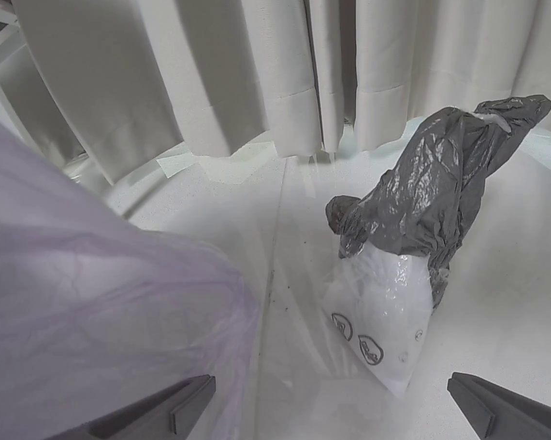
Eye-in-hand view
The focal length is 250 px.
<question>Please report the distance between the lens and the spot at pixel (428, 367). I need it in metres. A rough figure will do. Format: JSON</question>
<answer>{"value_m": 0.15}</answer>
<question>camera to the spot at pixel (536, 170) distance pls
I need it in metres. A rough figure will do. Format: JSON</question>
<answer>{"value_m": 0.25}</answer>
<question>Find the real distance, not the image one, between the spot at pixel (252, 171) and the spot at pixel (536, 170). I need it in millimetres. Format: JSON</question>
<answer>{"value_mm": 436}</answer>
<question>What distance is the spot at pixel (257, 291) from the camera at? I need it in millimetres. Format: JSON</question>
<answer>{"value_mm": 236}</answer>
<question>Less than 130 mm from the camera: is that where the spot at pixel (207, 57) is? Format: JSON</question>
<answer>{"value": false}</answer>
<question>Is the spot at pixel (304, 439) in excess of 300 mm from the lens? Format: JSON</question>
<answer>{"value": false}</answer>
